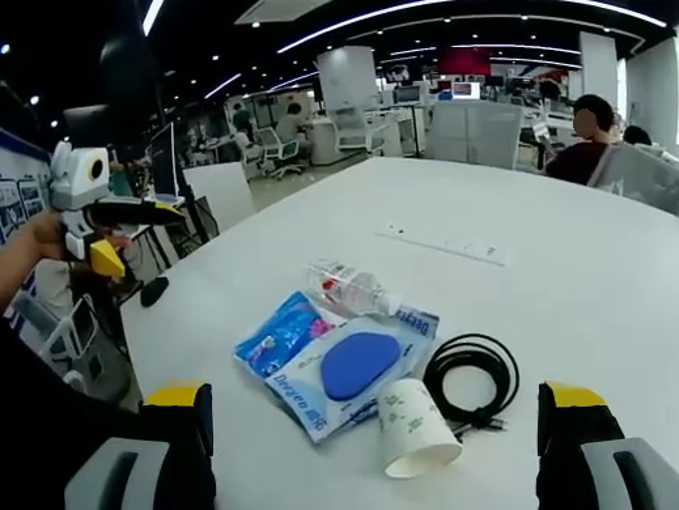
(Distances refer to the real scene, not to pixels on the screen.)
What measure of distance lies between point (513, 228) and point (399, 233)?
26.7cm

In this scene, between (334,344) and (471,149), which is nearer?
(334,344)

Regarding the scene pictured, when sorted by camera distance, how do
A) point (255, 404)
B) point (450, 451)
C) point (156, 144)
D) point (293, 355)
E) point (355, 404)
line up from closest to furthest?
1. point (450, 451)
2. point (355, 404)
3. point (255, 404)
4. point (293, 355)
5. point (156, 144)

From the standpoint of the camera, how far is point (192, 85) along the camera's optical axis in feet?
15.605

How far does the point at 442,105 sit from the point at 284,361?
4.136ft

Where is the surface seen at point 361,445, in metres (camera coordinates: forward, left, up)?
(0.248, -0.019, -0.204)

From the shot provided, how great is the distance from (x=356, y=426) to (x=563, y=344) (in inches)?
11.65

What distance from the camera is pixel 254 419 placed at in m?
0.295

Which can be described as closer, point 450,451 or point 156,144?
point 450,451

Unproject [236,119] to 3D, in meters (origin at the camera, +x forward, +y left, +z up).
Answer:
(4.871, 2.138, 2.725)

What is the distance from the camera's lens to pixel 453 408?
244 mm

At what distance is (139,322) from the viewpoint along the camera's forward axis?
518 millimetres

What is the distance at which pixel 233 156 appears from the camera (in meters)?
4.620

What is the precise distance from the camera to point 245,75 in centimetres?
512.1

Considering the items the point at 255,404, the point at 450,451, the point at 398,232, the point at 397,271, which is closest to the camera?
the point at 450,451

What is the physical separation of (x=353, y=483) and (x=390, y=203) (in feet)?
2.223

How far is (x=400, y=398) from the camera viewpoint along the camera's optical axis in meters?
0.230

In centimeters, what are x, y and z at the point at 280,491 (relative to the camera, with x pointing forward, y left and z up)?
(21.1, 7.1, -24.8)

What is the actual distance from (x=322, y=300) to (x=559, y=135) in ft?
9.871

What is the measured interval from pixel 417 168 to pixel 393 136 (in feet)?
9.367

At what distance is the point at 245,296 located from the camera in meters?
0.522

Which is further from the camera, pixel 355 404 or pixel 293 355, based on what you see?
pixel 293 355

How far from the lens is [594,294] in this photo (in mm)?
318
